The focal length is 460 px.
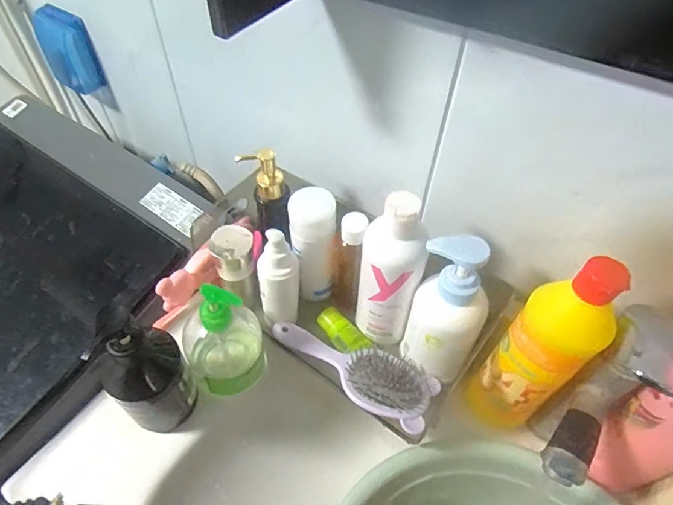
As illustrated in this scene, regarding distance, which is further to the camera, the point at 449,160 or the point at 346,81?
the point at 346,81

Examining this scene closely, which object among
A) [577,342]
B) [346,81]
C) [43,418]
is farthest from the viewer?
[346,81]

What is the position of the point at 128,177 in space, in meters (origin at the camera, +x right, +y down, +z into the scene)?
(-0.545, -0.196, 1.152)

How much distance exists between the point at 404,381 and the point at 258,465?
0.209 m

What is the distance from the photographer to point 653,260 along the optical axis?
39.4cm

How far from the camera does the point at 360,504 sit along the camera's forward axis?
1.521 ft

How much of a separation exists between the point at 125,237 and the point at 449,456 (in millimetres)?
446

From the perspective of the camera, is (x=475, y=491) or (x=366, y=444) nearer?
(x=475, y=491)

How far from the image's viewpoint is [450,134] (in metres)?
0.432

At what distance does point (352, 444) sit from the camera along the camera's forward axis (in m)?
0.572

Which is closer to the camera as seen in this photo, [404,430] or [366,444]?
[404,430]

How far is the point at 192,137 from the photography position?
699mm

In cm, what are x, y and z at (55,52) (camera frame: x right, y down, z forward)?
(-44.8, -31.8, 69.3)

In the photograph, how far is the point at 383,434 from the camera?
0.579m

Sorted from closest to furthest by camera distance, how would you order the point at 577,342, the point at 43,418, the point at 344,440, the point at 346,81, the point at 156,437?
the point at 577,342
the point at 43,418
the point at 156,437
the point at 344,440
the point at 346,81

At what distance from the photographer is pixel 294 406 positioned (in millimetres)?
555

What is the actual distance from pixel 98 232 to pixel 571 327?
528 mm

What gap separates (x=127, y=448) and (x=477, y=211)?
1.489 feet

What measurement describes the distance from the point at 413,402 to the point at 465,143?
0.825ft

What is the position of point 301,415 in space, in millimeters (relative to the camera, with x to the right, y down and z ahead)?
(-45, 202, 558)

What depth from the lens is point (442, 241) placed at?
399 millimetres

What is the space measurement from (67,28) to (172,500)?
2.240 feet

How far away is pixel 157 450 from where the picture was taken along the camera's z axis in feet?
1.665
